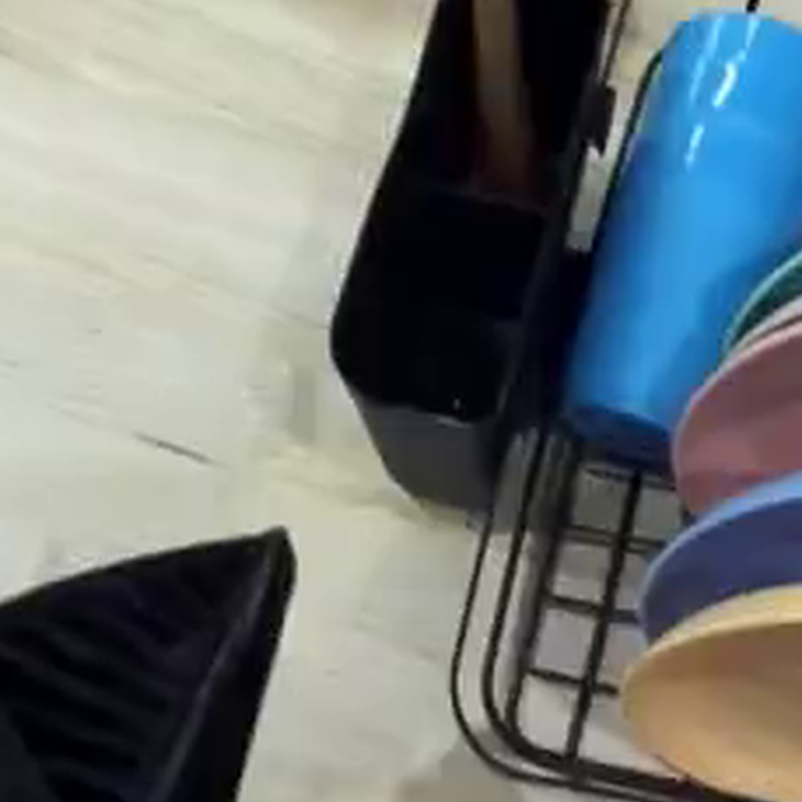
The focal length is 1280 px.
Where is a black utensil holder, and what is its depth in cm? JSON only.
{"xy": [460, 292], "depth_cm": 46.9}
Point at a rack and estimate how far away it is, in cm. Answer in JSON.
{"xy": [586, 513], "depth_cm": 48.0}
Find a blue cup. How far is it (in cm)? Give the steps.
Position in the image: (740, 127)
Opposite edges: (611, 453), (781, 27)
Apparent size = √((781 - 611)² + (453 - 27)²) = 459 px
Actual size ≈ 15.9 cm
Depth = focal length × actual size / apparent size = 1280 × 15.9 / 459 = 44.3 cm
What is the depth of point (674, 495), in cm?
48.4
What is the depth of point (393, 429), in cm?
38.0
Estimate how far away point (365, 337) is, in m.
0.39
